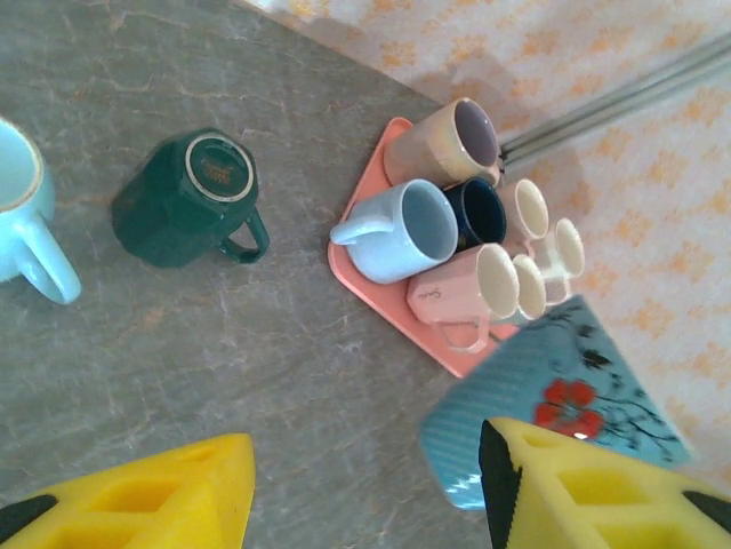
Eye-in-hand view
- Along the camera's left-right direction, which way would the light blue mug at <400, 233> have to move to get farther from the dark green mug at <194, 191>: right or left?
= right
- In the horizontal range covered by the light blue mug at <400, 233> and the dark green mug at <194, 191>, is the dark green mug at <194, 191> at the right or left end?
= left
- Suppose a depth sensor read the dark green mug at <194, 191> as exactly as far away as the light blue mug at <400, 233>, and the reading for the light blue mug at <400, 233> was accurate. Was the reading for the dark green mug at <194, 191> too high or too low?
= too high
